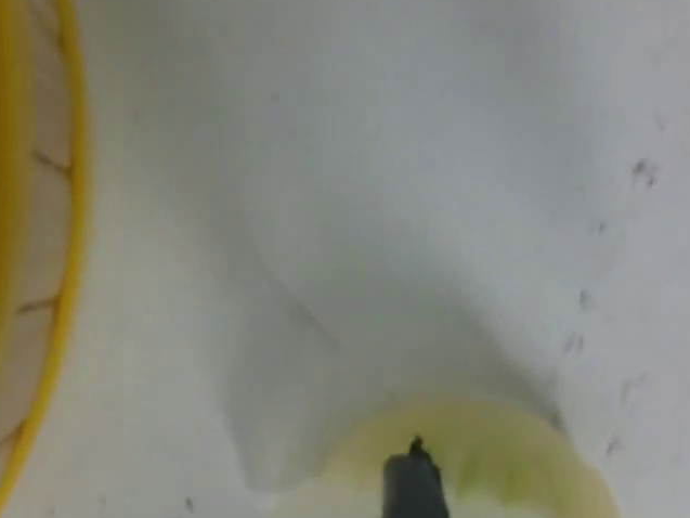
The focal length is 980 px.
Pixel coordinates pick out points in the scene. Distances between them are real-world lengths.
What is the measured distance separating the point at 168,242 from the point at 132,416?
0.097ft

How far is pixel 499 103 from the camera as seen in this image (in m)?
0.168

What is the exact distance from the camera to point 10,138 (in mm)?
98

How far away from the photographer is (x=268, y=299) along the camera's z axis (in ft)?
0.532

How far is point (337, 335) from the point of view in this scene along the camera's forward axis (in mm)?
163

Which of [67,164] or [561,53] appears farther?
[561,53]

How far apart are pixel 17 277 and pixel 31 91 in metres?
0.020

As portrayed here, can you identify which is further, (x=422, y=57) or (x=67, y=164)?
(x=422, y=57)

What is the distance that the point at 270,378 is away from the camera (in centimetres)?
16.2

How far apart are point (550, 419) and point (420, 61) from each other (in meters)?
0.064

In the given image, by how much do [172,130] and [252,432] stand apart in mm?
52

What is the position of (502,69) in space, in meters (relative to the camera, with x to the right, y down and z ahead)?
(0.026, -0.032, 0.168)

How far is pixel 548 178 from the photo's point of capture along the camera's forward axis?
0.168 metres

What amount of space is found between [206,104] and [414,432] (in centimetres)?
6.4

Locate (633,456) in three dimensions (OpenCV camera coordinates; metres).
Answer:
(0.048, 0.033, 0.168)

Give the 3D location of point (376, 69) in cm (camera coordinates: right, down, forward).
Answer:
(0.5, -3.1, 16.6)

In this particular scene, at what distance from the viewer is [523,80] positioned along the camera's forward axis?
0.168m

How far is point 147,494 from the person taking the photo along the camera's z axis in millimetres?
159

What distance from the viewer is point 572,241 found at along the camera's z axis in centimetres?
16.8

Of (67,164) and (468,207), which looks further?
(468,207)

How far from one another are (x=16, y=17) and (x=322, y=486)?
93 mm
